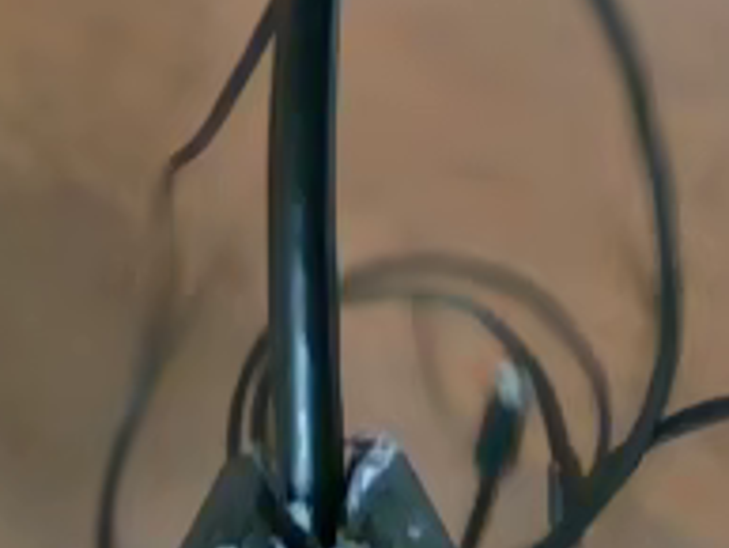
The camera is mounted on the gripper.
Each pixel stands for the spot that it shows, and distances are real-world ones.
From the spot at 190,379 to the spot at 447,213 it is 13.0 cm.
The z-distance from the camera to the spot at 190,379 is 52.2 cm.
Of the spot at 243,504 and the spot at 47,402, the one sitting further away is the spot at 47,402.
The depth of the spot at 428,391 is 51.1 cm.
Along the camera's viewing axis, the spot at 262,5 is 57.4 cm out.
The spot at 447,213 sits 53.3 cm from the camera.
